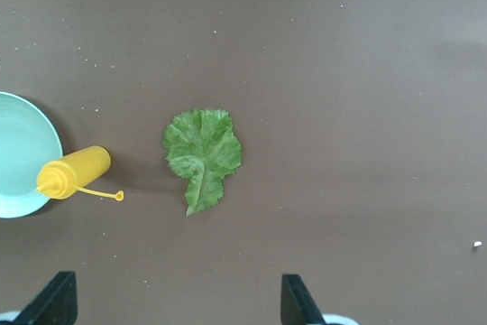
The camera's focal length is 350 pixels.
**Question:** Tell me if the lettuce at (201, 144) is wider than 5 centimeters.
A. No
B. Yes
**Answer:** B

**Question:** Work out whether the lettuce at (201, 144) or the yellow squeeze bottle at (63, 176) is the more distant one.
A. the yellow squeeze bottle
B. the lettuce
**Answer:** B

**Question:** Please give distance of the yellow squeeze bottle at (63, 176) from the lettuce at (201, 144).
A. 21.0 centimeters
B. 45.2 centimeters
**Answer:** A

